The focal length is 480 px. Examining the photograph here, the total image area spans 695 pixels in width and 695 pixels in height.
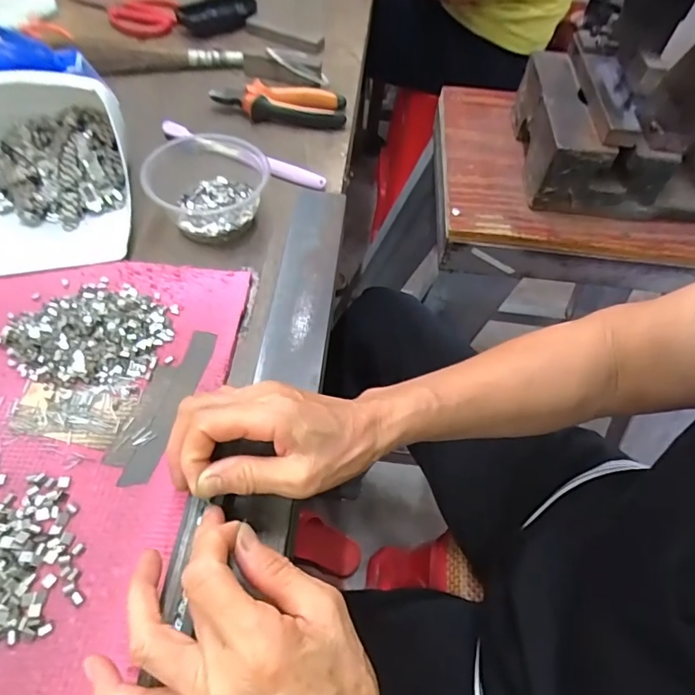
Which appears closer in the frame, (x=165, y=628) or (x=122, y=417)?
(x=165, y=628)

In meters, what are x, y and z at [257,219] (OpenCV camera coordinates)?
(-0.086, -0.123, 0.462)

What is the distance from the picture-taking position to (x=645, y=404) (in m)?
0.363

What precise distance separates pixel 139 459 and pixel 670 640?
30.6cm

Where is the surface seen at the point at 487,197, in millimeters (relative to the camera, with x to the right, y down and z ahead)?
(162, -174, 558)

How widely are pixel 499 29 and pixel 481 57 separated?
72mm

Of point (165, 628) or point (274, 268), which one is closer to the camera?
point (165, 628)

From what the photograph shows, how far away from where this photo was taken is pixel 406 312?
54.9 cm

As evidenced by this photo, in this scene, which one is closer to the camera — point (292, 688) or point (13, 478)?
point (292, 688)

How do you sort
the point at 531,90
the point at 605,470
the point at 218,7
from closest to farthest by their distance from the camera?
1. the point at 605,470
2. the point at 531,90
3. the point at 218,7

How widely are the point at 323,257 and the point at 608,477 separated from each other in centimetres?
33.2

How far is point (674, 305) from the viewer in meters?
0.321

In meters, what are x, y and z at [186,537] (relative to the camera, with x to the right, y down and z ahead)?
(-0.093, 0.109, 0.278)

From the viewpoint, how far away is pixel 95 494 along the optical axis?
0.305 m

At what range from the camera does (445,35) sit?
3.235 feet

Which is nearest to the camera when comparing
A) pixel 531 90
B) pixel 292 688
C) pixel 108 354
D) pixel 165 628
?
pixel 292 688

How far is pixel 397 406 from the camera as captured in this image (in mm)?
312

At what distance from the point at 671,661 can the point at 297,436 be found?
0.200m

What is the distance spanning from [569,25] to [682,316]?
1470 millimetres

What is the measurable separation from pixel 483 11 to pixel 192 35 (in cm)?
59.5

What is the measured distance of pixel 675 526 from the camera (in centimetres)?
23.8

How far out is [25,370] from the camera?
0.346 meters

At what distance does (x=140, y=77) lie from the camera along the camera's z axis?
0.592 m
